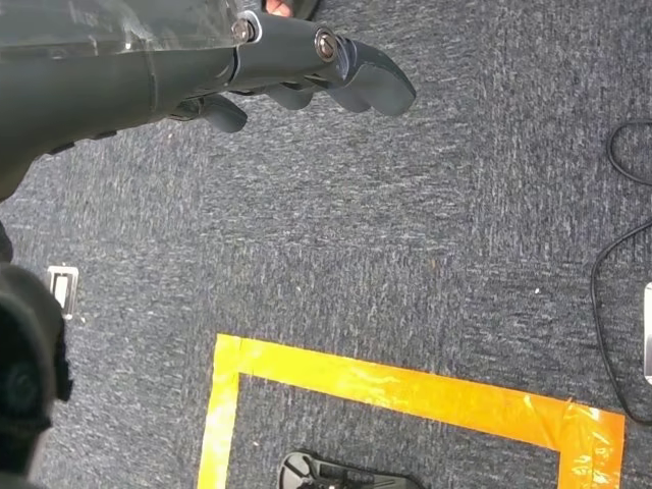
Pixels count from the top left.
Operator: Camera distance of the spot at (646, 242)? Use a full sentence.
Robot: As far as I can tell, the spot at (646, 242) is 505 mm from the camera.
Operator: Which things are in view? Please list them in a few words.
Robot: Robotic hand, floor, tape, cable, black object
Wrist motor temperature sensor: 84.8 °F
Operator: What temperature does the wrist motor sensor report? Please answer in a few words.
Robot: 84.8 °F
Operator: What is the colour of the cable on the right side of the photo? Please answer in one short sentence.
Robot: The cable is black.
Operator: Are the camera and the spot at (344, 196) less than 300 mm apart? Reply YES or NO.
Robot: NO
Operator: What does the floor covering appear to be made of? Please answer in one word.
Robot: Carpet
